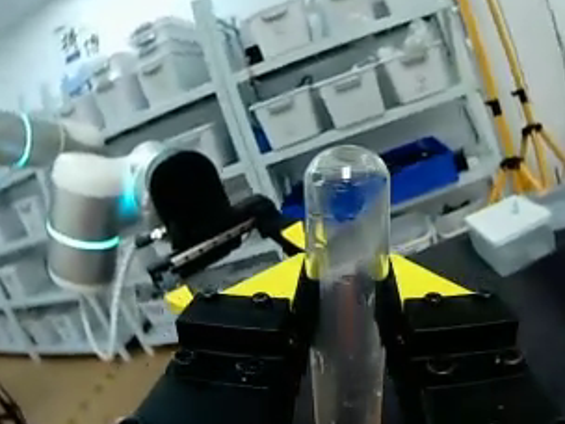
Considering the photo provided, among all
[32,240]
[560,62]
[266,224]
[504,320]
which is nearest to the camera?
[504,320]

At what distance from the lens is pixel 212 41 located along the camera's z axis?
1768 mm

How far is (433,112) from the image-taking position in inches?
85.28

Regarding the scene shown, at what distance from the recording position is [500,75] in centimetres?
198.6

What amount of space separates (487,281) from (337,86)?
1313mm

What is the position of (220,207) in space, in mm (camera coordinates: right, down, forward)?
(-58, -3, 368)

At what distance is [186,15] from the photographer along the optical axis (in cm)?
227.4

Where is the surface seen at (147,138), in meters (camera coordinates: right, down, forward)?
(-0.893, -0.438, 2.444)

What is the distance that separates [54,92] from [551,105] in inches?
140.98

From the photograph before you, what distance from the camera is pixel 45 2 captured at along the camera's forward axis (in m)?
2.450

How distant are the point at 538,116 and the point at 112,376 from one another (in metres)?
3.207

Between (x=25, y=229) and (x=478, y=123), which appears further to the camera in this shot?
(x=25, y=229)

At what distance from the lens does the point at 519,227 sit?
49.2 centimetres

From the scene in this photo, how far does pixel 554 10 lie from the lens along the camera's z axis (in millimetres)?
1823

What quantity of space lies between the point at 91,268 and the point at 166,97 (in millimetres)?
1641

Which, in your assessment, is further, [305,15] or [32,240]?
[32,240]

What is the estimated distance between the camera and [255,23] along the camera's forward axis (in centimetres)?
170.3

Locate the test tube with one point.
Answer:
(346, 372)
